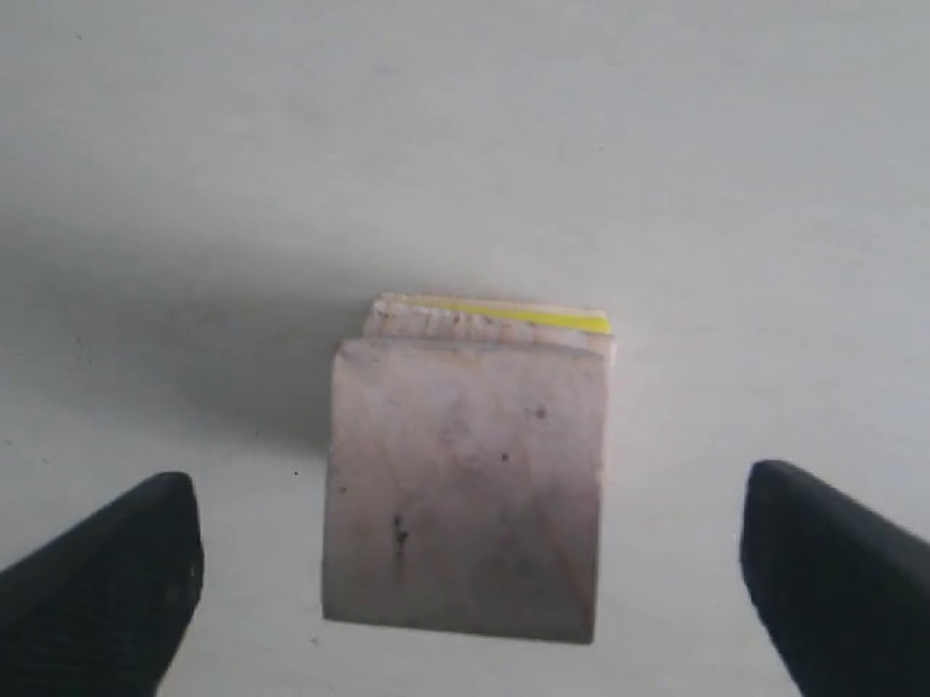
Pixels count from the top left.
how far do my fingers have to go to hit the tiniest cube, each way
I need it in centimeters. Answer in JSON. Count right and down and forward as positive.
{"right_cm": -0.2, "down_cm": -1.6, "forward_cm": -1.3}

